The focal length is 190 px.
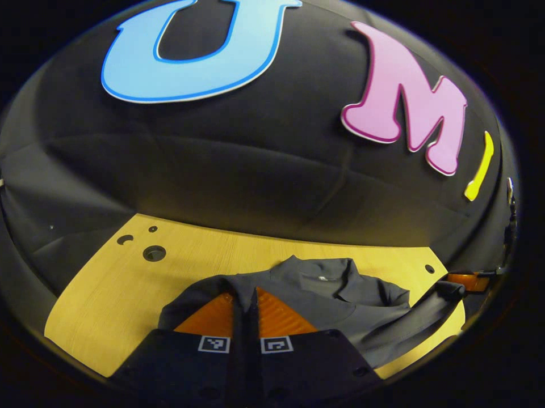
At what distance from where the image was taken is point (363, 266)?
39.9 cm

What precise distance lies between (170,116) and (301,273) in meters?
0.395

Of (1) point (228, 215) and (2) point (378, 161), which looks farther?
(1) point (228, 215)

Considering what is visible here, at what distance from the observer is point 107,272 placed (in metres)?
0.214

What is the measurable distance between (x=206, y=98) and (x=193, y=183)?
17.2cm

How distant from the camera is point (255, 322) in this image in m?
0.083

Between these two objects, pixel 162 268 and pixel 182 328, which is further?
pixel 162 268

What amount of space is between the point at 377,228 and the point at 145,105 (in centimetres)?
55.3

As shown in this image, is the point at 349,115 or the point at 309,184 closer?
the point at 349,115

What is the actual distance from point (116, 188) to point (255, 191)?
32.1 centimetres

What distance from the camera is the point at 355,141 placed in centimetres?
25.0

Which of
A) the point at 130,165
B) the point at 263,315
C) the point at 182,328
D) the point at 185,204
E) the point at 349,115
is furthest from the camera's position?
the point at 185,204

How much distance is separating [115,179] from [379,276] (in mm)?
672

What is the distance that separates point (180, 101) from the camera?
190mm

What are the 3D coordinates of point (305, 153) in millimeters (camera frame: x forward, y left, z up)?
(268, -52, 87)

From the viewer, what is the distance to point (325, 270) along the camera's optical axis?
36.8 cm

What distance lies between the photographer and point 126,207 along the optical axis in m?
0.349

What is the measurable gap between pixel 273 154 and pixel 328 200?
14.8cm

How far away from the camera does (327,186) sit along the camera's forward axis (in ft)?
1.025

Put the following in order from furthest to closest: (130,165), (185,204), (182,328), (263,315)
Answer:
(185,204)
(130,165)
(263,315)
(182,328)

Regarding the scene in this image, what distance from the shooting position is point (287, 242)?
437 mm

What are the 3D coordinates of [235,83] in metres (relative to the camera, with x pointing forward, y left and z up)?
(0.185, 0.041, 0.180)

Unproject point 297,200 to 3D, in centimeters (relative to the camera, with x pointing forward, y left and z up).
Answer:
(33.6, -4.7, 0.8)
